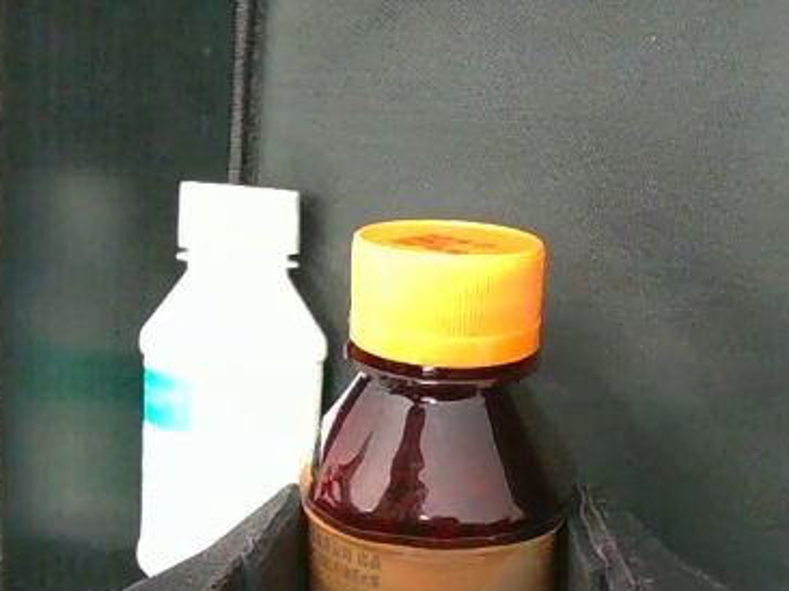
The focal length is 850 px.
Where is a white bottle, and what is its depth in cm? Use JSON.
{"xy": [233, 344], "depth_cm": 20.2}
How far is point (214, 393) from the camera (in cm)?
20.0
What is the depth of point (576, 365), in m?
0.205
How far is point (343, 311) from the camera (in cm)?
23.2
